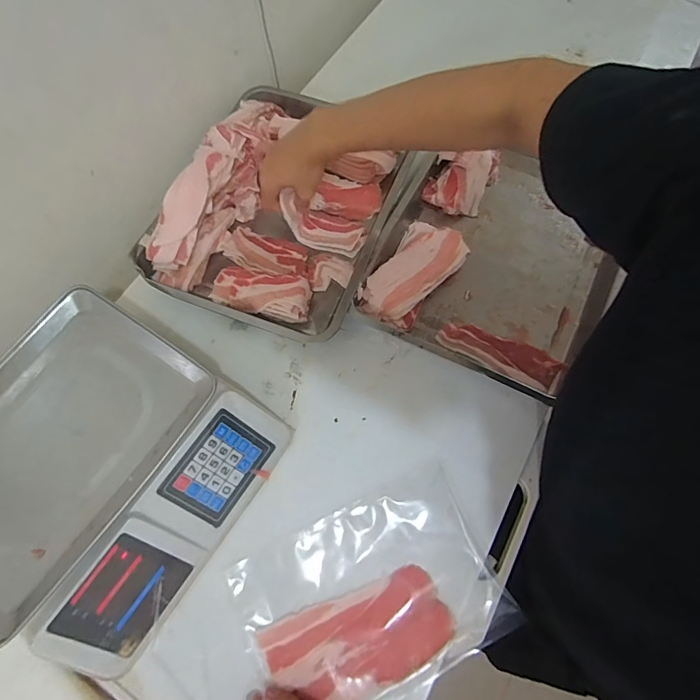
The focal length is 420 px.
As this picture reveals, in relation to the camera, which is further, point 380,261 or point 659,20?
point 659,20

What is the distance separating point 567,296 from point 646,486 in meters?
0.304

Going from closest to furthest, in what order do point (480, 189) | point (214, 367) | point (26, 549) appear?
point (26, 549)
point (214, 367)
point (480, 189)

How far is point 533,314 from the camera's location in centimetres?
62.9

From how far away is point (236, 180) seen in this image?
695 mm

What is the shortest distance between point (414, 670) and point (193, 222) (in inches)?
25.47

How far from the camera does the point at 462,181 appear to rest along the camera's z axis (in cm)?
68.3

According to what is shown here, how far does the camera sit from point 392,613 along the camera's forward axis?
1.614 ft

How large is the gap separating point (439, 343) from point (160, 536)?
1.417 feet

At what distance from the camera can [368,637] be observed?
18.97 inches

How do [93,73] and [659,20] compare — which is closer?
[93,73]

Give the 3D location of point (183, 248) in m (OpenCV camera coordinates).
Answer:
(-0.248, -0.151, 0.628)

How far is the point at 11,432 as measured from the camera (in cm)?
49.2

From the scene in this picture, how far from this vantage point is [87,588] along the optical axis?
44.6 centimetres

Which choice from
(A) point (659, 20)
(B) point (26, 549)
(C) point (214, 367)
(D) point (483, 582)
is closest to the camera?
(B) point (26, 549)

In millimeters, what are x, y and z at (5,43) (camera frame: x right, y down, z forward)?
(-456, -406, 560)

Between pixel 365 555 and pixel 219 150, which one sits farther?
pixel 219 150

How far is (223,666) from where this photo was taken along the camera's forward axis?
1.579 ft

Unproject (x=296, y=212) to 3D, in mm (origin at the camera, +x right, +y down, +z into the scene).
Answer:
(-85, -216, 666)

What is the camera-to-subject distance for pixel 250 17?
0.706m

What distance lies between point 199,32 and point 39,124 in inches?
11.38

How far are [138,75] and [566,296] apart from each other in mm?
758

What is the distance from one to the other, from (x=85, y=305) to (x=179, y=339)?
0.448 feet
